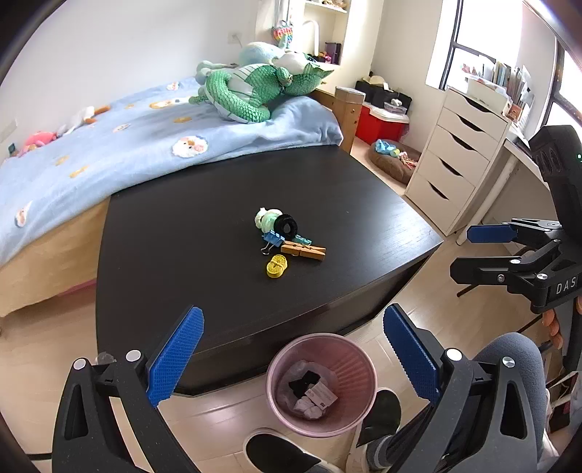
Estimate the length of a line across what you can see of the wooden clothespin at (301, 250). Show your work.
Actual size ~ 6.1 cm
Edges: (281, 246), (325, 255)
Size in pixels = sqrt((325 - 281)**2 + (255 - 246)**2) = 45 px
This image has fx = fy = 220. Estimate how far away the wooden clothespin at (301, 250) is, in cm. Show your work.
Depth = focal length * actual size / size in pixels = 220 * 6.1 / 45 = 29.8 cm
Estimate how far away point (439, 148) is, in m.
0.831
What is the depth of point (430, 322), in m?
0.662
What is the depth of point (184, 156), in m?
0.417
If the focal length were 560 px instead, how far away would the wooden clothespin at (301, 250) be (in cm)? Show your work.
Depth = focal length * actual size / size in pixels = 560 * 6.1 / 45 = 75.9 cm
